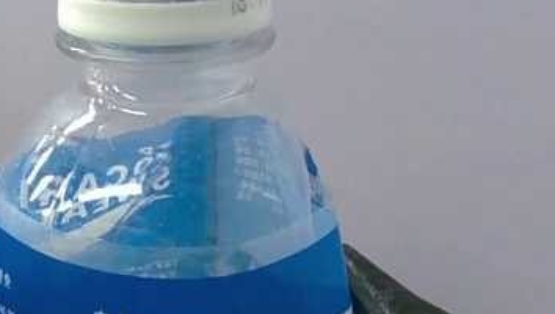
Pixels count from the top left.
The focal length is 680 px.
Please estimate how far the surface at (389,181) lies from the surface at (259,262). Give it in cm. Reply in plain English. The distance separating the surface at (389,181) and the surface at (259,262) is roughly 52.3 centimetres.
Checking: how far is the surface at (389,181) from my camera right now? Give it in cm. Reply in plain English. The image puts the surface at (389,181) at a depth of 60.3 centimetres.
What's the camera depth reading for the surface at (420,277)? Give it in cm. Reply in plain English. The distance between the lens and the surface at (420,277) is 63.4 centimetres.
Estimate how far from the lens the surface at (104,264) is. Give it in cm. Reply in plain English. The distance from the camera to the surface at (104,264) is 8.4 centimetres.
